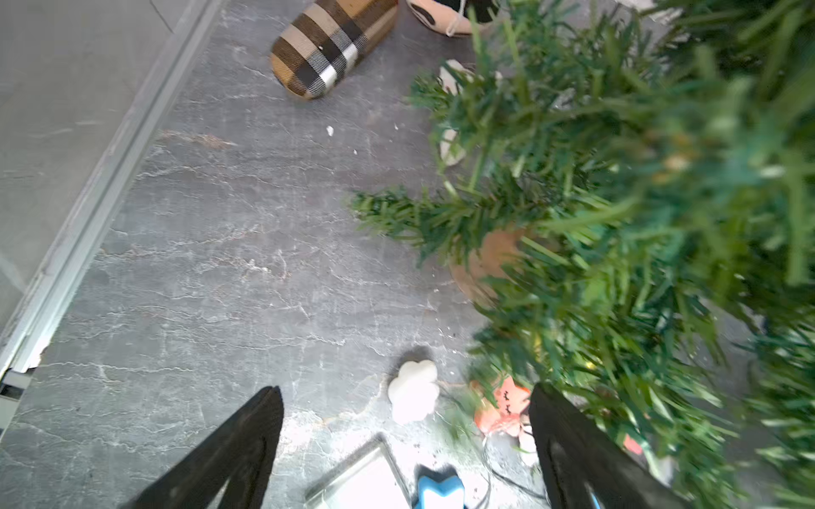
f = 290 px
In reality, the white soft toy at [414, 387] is 5 centimetres wide.
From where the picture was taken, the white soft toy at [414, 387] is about 26 centimetres away.
